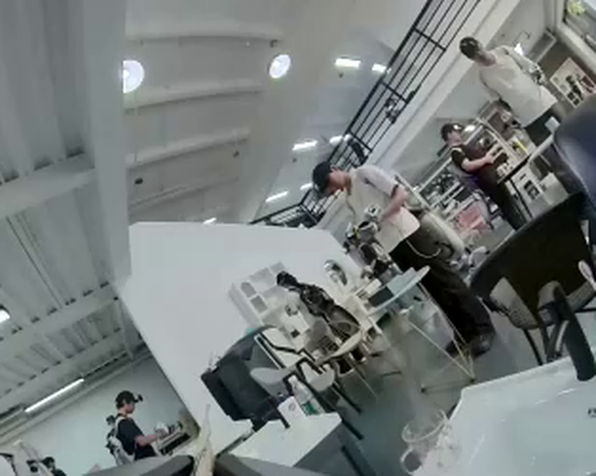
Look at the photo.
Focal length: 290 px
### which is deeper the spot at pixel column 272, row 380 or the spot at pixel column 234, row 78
spot at pixel column 234, row 78

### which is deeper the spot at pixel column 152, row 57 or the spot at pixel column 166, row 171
spot at pixel column 166, row 171

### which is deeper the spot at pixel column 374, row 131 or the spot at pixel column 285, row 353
spot at pixel column 374, row 131

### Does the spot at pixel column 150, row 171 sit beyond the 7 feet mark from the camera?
Yes

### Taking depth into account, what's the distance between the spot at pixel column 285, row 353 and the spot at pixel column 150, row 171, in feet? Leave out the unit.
15.9

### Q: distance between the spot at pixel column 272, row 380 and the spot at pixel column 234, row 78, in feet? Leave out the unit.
18.2

